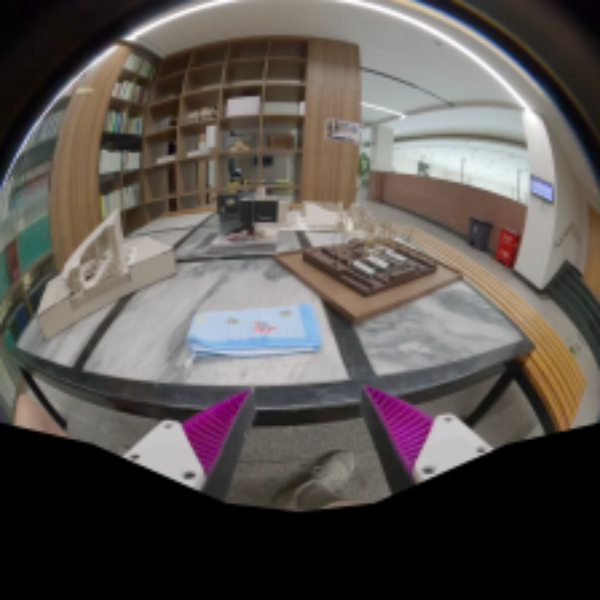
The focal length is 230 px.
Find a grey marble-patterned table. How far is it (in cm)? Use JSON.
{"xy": [403, 336], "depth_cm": 46.2}
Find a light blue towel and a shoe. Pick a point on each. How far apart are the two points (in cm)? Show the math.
Light blue towel: pixel (258, 330), depth: about 44.1 cm
Shoe: pixel (328, 478), depth: about 49.2 cm
Offset across the image: about 45.1 cm
Depth offset = 49.2 - 44.1 = 5.1 cm
Distance = sqrt(offset across the image^2 + depth offset^2) = sqrt(45.1^2 + 5.1^2) = 45.4 cm
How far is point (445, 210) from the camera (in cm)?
423.3
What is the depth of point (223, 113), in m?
2.148
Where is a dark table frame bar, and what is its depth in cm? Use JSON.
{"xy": [301, 384], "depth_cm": 35.5}
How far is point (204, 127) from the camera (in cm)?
223.1
